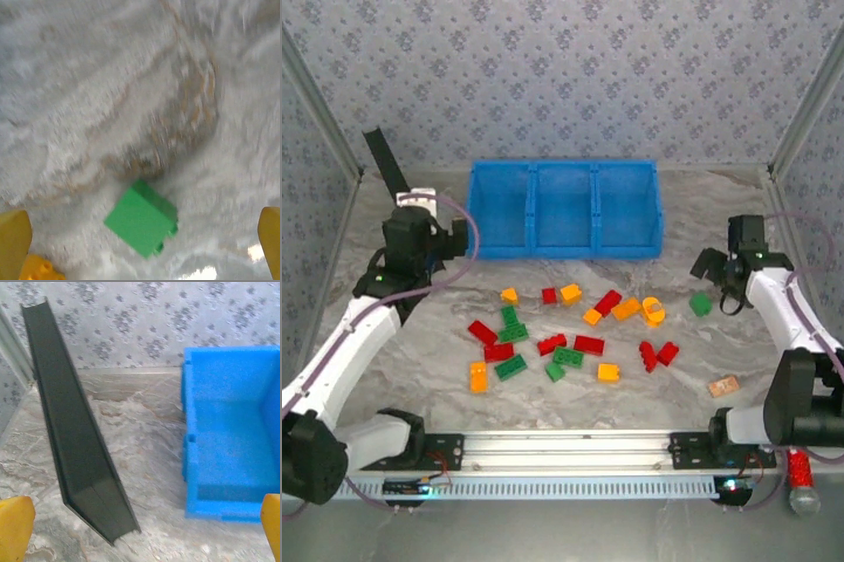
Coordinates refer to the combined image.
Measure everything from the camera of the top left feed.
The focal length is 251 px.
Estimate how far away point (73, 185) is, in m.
0.205
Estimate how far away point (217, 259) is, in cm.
18.6
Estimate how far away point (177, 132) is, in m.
0.192
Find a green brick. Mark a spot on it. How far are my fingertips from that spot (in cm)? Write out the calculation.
Where the fingertips would meet: pixel (145, 221), depth ≈ 9.3 cm
Green brick: pixel (141, 216), depth ≈ 16.4 cm
Forward = object depth - fingertip depth = 16.4 - 9.3 = 7.1 cm
Right of the fingertips ≈ -0.1 cm
Down from the fingertips ≈ 2.4 cm
Straight-line distance = √(forward² + right² + down²) = √(7.1² + (-0.1)² + 2.4²) = 7.5 cm
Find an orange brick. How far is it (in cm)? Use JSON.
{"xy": [39, 268], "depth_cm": 19.5}
